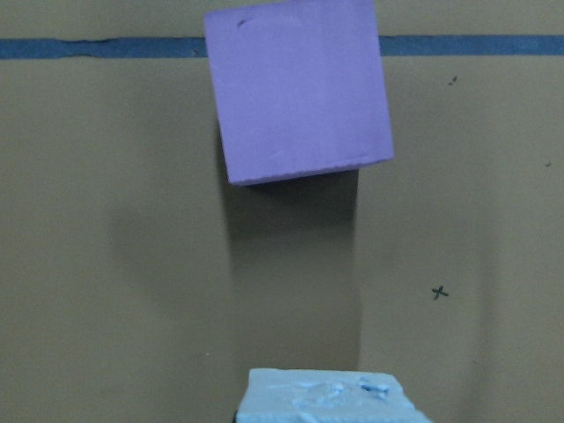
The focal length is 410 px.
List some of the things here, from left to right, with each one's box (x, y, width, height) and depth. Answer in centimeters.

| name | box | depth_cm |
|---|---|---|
| blue tape strip | [0, 35, 564, 24] | 20.3 |
| purple foam block | [204, 0, 189, 185] | 14.3 |
| light blue block | [236, 368, 195, 55] | 13.6 |

